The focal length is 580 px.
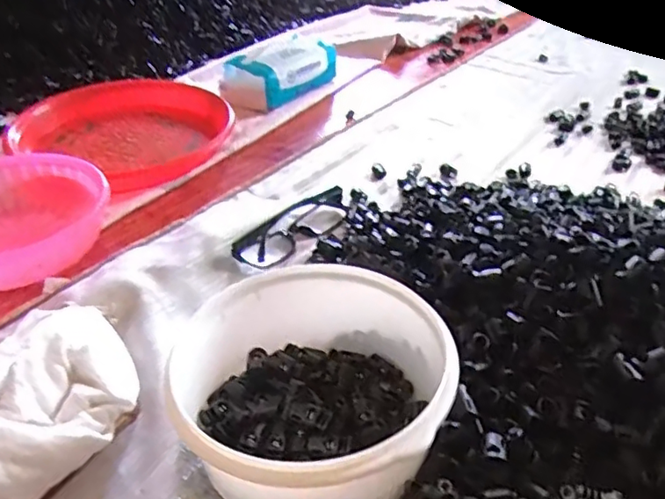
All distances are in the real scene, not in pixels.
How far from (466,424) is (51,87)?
2.837ft

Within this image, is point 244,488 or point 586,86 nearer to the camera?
point 244,488

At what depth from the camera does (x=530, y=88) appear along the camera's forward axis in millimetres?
849

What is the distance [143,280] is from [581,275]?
339 millimetres

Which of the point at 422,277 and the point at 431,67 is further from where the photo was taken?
the point at 431,67

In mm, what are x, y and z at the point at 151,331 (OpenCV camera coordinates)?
(-141, 64, 457)

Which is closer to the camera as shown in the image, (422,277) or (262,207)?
(422,277)

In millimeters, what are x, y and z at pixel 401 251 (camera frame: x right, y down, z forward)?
(55, 2, 471)

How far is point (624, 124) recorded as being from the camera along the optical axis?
745 mm

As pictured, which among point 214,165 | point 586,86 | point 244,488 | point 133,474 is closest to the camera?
point 244,488

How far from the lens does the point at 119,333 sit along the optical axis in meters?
0.459

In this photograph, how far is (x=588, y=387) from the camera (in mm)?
333

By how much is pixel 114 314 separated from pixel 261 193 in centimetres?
23.3

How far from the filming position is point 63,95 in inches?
35.89

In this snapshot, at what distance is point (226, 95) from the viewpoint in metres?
0.808

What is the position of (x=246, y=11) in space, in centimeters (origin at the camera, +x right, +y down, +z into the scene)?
(-16.5, -45.4, 111.7)

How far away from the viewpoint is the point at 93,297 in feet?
1.585

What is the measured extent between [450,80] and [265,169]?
1.211ft

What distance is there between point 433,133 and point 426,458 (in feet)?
1.626

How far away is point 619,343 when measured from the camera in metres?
0.342

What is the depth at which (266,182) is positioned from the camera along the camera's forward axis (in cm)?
65.7

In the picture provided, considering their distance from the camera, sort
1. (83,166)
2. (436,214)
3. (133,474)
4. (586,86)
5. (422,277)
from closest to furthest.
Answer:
(133,474), (422,277), (436,214), (83,166), (586,86)

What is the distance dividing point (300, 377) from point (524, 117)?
0.546 metres
